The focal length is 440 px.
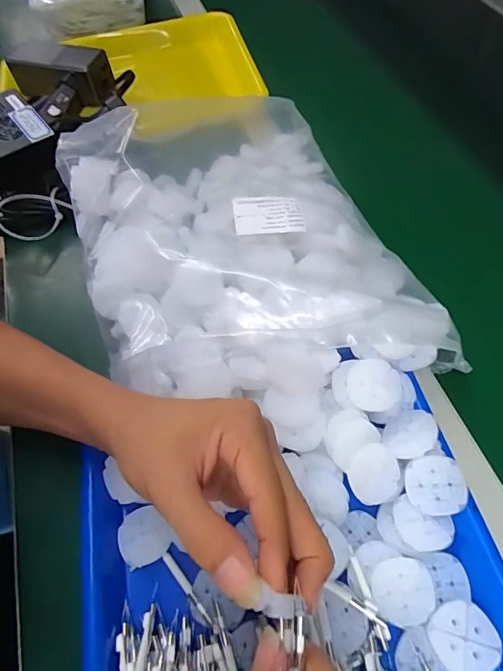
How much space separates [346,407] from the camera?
295 mm

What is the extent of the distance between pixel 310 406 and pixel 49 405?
6.67 inches

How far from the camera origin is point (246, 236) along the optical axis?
36.6 centimetres

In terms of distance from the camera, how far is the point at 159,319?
341 mm

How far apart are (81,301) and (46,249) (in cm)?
6.8

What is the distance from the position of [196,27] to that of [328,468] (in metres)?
0.643

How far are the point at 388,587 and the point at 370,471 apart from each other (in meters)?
0.066

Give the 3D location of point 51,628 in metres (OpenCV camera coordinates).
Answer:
(-0.145, 0.212, 0.316)

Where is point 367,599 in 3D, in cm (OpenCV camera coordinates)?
(6.8, 15.5, 25.7)

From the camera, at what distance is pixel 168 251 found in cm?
35.0

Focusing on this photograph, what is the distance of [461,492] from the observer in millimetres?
270

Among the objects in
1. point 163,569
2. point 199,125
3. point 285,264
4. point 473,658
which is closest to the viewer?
point 473,658

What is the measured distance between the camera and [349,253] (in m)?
0.371

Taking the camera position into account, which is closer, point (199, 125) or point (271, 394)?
point (271, 394)

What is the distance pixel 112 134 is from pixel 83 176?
0.160 feet

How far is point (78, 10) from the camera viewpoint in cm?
64.9

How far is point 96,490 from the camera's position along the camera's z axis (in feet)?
1.031

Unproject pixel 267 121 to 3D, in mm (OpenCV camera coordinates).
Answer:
(17, -239, 488)

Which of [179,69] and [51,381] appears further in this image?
[179,69]

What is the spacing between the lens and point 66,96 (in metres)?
0.521

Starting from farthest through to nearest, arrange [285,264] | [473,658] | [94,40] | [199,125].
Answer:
[94,40] → [199,125] → [285,264] → [473,658]

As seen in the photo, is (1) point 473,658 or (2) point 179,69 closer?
(1) point 473,658

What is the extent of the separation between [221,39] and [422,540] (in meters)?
0.698
